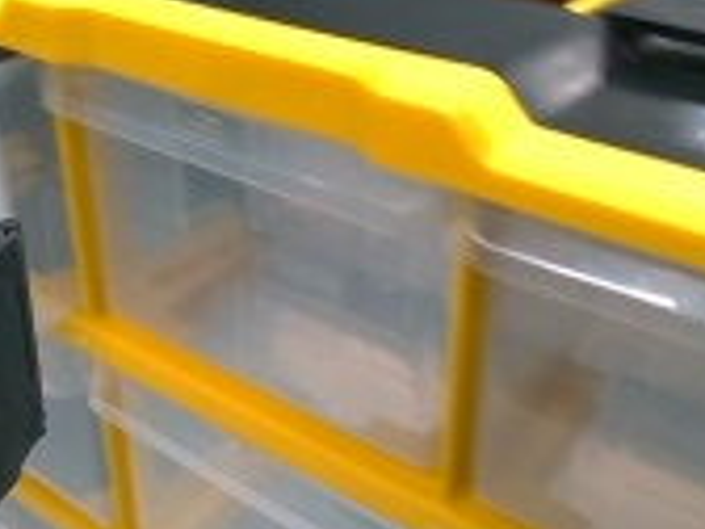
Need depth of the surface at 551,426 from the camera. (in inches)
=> Roughly 7.3 inches.
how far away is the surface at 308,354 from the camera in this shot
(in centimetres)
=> Around 22.2 centimetres.
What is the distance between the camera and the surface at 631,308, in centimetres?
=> The surface at 631,308 sits about 15.3 centimetres away.
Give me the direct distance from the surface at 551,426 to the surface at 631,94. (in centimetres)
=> That's roughly 6.8 centimetres.
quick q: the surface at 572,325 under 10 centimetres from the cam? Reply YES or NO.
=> NO
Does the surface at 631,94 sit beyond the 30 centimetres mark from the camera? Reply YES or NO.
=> NO
